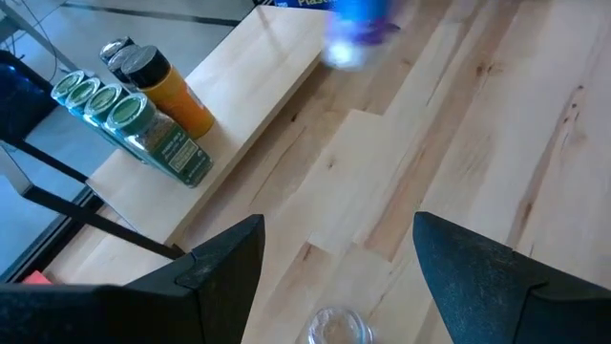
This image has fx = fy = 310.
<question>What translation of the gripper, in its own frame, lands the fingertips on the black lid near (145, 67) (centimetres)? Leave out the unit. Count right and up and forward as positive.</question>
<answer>[-17.9, 5.1, 24.0]</answer>
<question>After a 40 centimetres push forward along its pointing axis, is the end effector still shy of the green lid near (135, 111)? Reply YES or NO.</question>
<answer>NO</answer>
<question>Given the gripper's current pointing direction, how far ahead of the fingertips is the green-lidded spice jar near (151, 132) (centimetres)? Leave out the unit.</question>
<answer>18.9</answer>
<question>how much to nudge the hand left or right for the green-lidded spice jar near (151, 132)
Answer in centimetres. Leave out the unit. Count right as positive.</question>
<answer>-15.8</answer>
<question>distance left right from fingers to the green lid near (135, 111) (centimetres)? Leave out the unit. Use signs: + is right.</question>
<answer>-16.7</answer>
